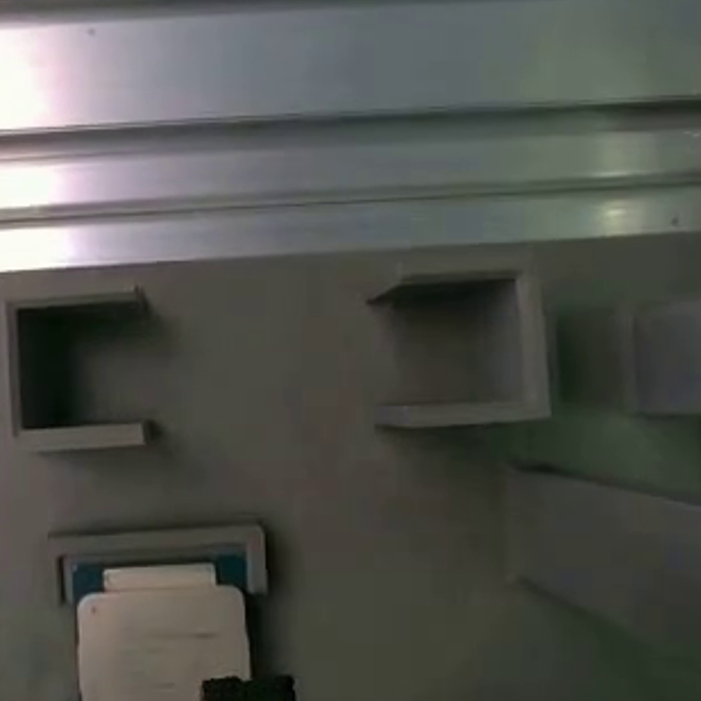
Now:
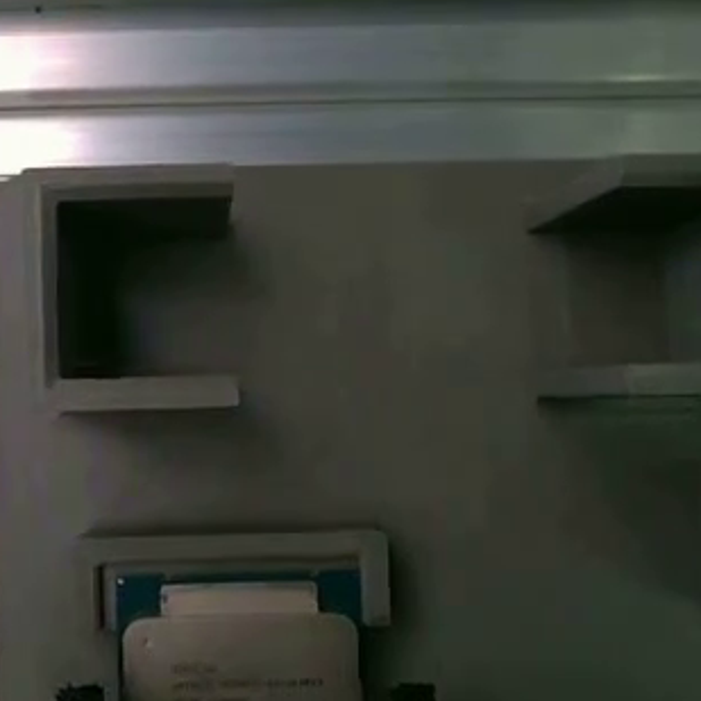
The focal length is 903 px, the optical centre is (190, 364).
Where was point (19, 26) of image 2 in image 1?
out of view
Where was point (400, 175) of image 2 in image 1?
[271, 265]
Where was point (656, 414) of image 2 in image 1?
[466, 433]
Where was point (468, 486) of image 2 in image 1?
[329, 491]
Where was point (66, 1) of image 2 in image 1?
[24, 139]
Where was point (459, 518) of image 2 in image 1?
[323, 514]
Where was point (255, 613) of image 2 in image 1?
[170, 588]
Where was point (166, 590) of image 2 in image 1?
[108, 573]
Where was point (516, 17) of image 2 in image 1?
[358, 140]
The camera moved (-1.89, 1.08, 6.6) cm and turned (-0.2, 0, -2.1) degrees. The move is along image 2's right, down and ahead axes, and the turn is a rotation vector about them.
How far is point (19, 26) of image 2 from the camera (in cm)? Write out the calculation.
In image 1: out of view, so can't triangulate
Estimated depth ≈ 18.8 cm
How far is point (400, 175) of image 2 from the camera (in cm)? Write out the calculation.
In image 1: (271, 265)
Lens distortion: small
Corrected for the turn = (271, 265) rotated by (0.2, 0, 2.1) degrees = (275, 265)
Shift in x = 275 − 400 = -125 px
Pixels from centre = 275 − 190 = 85 px
Depth = (focal length × move right − pixels from centre × move ahead) ÷ shift = (903 × (-1.89) − 85 × 6.6) ÷ (-125) = (-1706.67 − 561) ÷ (-125) = -2267.67 ÷ (-125) = 18.1 cm
